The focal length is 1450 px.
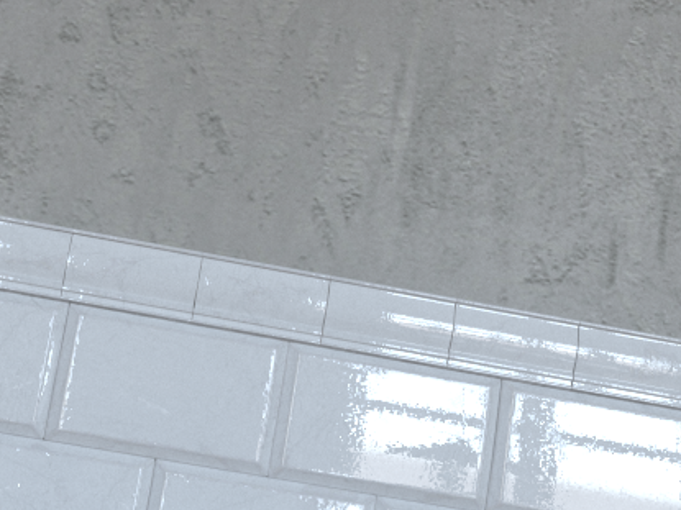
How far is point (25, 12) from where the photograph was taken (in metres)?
1.32

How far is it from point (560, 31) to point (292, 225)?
0.32 meters

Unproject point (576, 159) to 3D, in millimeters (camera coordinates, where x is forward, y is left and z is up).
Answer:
(1372, -221, 89)

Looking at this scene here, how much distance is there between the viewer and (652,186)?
1379 mm

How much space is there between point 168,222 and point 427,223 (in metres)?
0.24

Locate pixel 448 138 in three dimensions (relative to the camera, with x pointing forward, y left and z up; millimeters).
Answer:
(1355, -100, 108)

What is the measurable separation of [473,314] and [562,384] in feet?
0.33

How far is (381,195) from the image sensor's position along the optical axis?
133cm

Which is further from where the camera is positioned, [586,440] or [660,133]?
[660,133]

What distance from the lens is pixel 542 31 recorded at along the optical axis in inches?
54.8

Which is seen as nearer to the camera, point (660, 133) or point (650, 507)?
point (650, 507)

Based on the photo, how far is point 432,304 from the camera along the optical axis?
1.28 meters

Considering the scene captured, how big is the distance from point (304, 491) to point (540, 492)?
206mm

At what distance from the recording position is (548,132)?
1373mm

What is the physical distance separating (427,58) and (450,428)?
1.16ft

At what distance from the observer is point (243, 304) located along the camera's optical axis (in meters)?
1.25

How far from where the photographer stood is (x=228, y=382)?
4.04ft

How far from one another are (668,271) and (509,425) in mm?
230

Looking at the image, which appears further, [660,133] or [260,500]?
[660,133]

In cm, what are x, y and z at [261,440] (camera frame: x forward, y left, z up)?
(123, 7, -16)

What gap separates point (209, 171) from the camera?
131 cm
